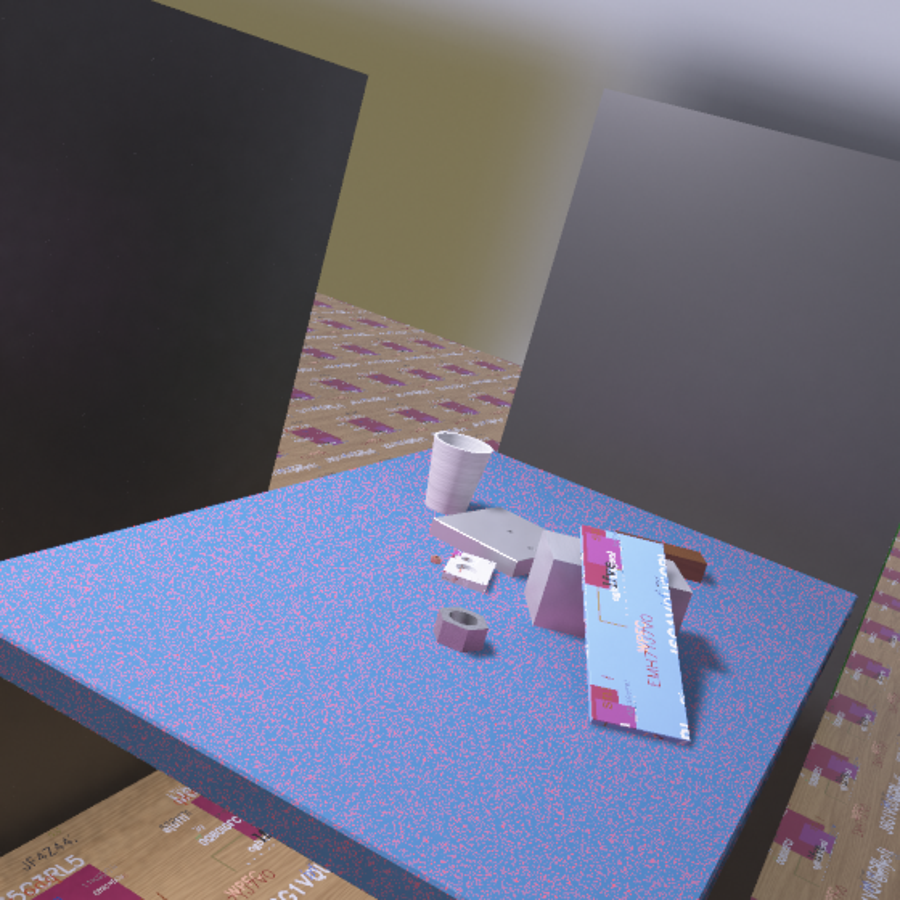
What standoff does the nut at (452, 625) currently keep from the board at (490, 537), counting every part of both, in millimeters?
164 millimetres
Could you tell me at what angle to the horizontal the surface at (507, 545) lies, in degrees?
1 degree
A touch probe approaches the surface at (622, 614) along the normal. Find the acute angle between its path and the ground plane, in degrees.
68 degrees
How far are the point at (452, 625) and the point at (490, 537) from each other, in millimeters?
246 millimetres
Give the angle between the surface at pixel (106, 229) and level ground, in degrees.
90 degrees
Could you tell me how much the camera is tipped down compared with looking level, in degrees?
15 degrees
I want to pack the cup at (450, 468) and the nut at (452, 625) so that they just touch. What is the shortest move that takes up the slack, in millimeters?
288 millimetres
